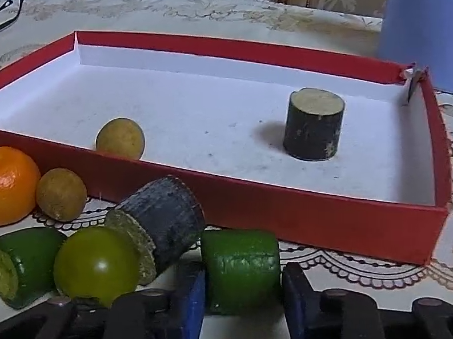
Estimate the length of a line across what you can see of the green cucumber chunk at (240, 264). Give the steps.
Real span ≈ 2.9 cm
Endpoints: (239, 230), (242, 314)
Apparent span = √((242 − 239)² + (314 − 230)²) = 84 px
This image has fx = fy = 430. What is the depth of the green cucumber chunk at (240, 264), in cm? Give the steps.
Depth = focal length × real span / apparent span = 430 × 2.9 / 84 = 14.8 cm
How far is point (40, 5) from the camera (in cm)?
62.4
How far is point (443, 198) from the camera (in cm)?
18.5
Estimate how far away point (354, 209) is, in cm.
17.5
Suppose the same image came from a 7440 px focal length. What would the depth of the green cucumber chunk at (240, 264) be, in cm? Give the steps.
Depth = focal length × real span / apparent span = 7440 × 2.9 / 84 = 256.9 cm
